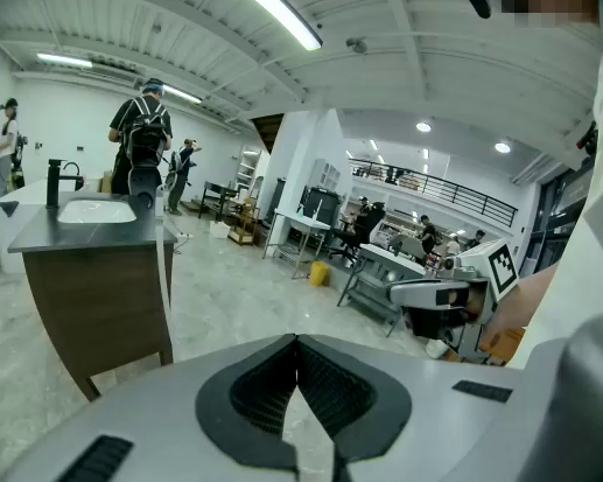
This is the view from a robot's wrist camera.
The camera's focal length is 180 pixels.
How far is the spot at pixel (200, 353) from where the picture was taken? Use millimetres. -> Roughly 832 mm.
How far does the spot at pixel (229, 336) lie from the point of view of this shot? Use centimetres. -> I'd estimate 104.4 cm.
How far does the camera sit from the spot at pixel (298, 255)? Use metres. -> Somewhere near 2.516 m.
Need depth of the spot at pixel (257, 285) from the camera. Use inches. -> Roughly 72.2 in.
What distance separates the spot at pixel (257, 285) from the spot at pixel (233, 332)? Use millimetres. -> About 751 mm apart.
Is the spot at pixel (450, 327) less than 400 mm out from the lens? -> Yes.
